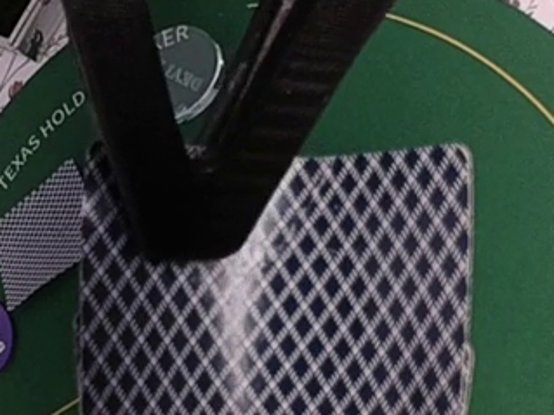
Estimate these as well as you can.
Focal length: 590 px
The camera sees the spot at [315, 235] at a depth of eight centimetres.
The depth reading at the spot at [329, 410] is eight centimetres.
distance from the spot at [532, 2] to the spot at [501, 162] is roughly nine centimetres
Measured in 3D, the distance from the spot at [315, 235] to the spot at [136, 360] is three centimetres.
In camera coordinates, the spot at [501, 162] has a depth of twenty-seven centimetres.
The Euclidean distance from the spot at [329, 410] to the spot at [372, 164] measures three centimetres.
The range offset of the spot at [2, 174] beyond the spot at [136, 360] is twenty-nine centimetres.
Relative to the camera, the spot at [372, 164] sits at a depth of eight centimetres.
